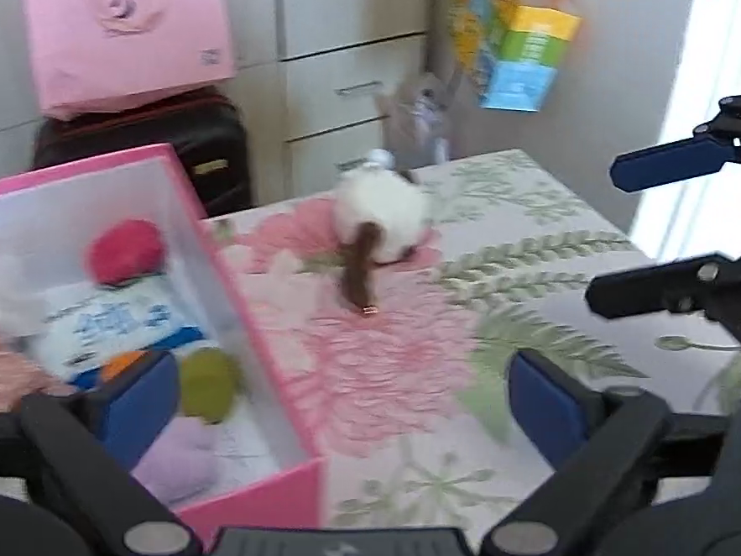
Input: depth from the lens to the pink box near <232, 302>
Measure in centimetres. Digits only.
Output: 33.9
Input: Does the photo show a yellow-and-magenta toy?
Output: No
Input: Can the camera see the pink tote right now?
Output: Yes
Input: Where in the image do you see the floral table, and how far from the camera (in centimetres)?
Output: <414, 365>, 42.5 cm
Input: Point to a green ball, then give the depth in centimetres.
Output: <209, 382>, 36.5 cm
